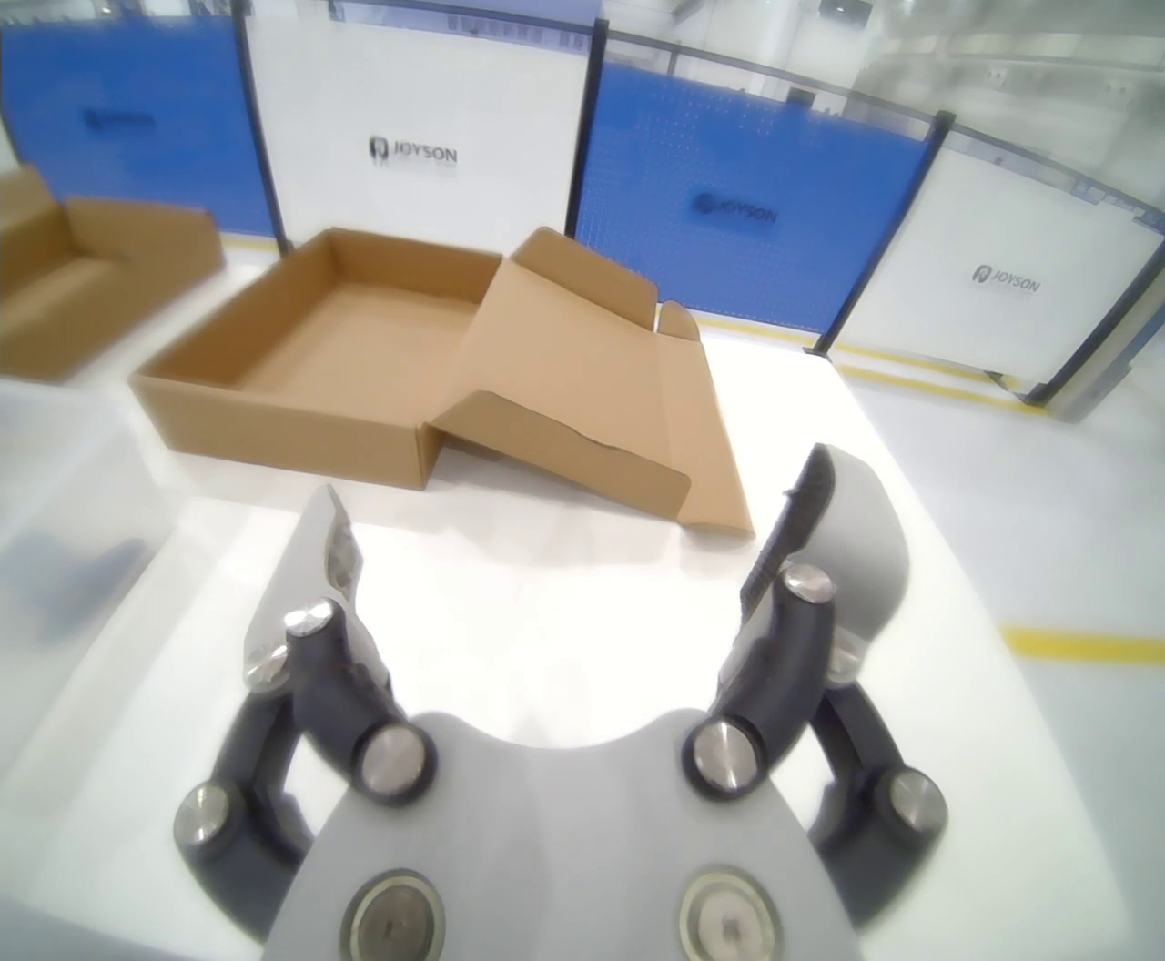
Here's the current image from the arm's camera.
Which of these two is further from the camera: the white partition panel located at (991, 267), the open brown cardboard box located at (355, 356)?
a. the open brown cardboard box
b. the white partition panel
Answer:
b. the white partition panel
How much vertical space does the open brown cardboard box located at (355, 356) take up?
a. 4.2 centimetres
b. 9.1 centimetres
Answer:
b. 9.1 centimetres
